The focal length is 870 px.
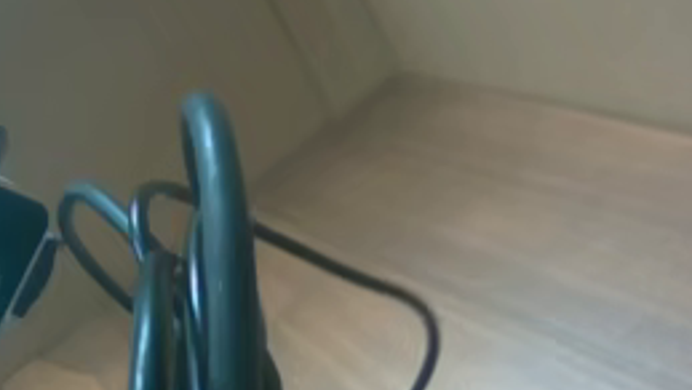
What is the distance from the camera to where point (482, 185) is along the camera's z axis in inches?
35.54

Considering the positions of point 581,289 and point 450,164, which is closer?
point 581,289

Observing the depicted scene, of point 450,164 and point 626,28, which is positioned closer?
point 626,28

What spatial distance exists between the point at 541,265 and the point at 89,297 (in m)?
0.540

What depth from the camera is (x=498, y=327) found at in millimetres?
738

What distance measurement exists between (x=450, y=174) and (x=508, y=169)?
6.4 centimetres

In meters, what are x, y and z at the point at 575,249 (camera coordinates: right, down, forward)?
(0.190, 0.047, 0.773)

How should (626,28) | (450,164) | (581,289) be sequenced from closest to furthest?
1. (581,289)
2. (626,28)
3. (450,164)

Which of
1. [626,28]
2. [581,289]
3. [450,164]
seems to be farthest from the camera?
[450,164]

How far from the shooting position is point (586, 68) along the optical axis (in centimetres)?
88.5

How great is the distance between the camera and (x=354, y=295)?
847 millimetres

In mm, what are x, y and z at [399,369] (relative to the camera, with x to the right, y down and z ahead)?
(42, 147, 745)

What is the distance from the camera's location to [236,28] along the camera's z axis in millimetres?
1053

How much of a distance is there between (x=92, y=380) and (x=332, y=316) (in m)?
0.289

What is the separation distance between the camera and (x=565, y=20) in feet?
2.831

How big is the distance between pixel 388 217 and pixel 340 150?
18.6 centimetres

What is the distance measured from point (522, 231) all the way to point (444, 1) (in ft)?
0.996

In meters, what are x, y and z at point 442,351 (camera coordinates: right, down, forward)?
(0.076, 0.130, 0.741)

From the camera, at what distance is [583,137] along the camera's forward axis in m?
0.891

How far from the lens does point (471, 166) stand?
935 mm

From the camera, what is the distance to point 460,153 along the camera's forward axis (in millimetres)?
964

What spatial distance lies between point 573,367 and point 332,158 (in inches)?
18.62
